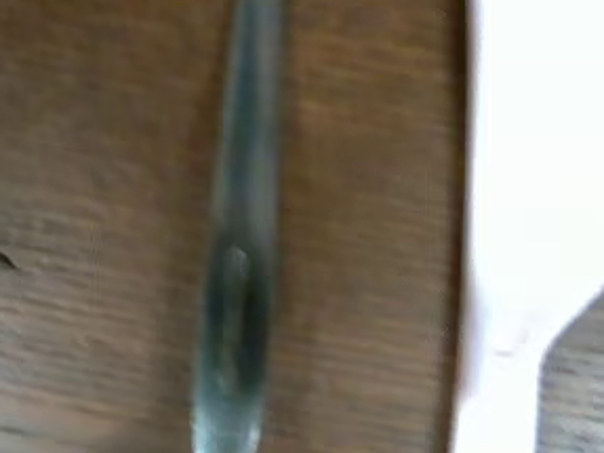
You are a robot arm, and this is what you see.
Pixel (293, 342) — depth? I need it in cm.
I'd say 11.5 centimeters.
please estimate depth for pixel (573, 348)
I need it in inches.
Roughly 4.5 inches from the viewpoint.
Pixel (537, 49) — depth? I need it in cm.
9.8 centimeters or so.
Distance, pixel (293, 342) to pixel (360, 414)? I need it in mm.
That's roughly 18 millimeters.
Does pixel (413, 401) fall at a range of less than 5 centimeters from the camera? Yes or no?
no
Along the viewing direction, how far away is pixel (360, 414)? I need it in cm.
That's 11.9 centimeters.
